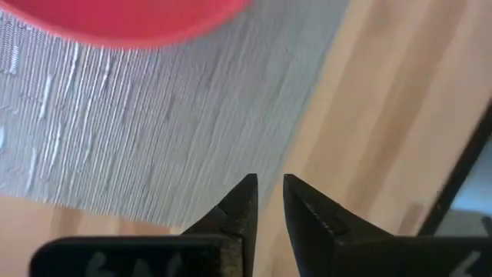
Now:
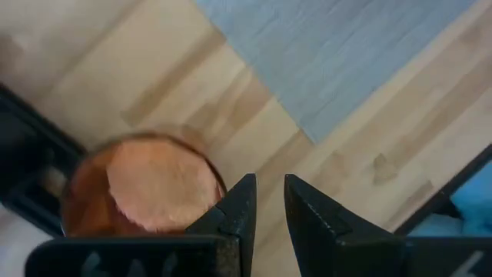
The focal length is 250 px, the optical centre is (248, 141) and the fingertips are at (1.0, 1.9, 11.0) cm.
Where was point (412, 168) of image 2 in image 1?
[384, 203]
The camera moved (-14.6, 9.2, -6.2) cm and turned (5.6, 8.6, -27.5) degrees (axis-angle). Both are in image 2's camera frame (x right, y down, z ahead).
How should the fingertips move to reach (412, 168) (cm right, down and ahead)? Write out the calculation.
In image 1: (384, 203)
Lens distortion: small
With the camera's turn undone = (384, 203) rotated by (-5.6, -8.6, 27.5) degrees = (297, 271)
Shift in x = 297 - 412 = -115 px
Pixels from centre = 297 - 248 = 49 px
Depth = (focal length * move right - pixels from centre * move ahead) / shift = (250 * (-14.6) - 49 * (-6.2)) / (-115) = (-3650 - (-303.8)) / (-115) = -3346.2 / (-115) = 29.1 cm
Right of the camera: about 19.3 cm
Down from the camera: about 3.2 cm
Offset = (right, down, depth) - fingertips = (19.3, 3.2, 29.1) - (1.0, 1.9, 11.0) = (18.3, 1.3, 18.1) cm
Between the fingers? no
